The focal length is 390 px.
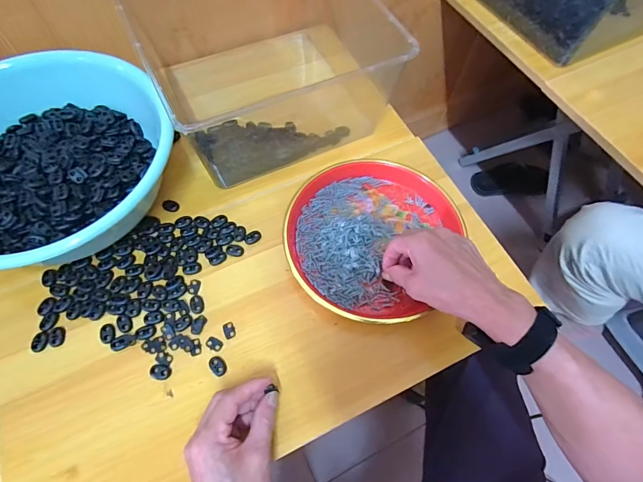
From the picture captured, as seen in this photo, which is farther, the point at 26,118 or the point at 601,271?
the point at 601,271

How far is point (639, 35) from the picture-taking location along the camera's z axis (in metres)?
0.66

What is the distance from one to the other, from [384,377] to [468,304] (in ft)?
0.41

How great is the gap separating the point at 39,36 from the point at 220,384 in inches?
19.08

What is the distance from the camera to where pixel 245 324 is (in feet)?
1.44

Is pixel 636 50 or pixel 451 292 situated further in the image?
pixel 636 50

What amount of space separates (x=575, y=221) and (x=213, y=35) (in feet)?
2.03

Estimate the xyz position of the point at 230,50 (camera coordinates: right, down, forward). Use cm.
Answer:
(-14.3, -29.8, 60.7)

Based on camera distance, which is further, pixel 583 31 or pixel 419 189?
pixel 583 31

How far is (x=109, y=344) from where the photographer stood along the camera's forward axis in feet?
1.36

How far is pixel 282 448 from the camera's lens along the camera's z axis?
1.260 ft

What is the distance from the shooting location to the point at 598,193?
3.357 ft

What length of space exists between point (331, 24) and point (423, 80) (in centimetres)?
36.4

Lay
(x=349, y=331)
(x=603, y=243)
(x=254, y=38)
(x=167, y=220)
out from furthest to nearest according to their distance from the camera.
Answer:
1. (x=254, y=38)
2. (x=603, y=243)
3. (x=167, y=220)
4. (x=349, y=331)

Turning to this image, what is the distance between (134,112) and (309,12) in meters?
0.33

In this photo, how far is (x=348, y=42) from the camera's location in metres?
0.69

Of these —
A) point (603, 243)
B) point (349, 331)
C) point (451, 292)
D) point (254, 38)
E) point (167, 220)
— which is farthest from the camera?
point (254, 38)

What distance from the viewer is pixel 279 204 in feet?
1.69

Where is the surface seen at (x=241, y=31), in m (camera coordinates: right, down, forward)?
(-0.125, -0.328, 0.608)

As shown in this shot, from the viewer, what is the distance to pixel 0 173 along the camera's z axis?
1.501ft

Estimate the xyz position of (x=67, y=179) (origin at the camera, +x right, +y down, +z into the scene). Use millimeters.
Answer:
(-301, -73, 461)

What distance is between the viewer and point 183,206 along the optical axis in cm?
50.1

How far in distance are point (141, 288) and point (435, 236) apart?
0.33m
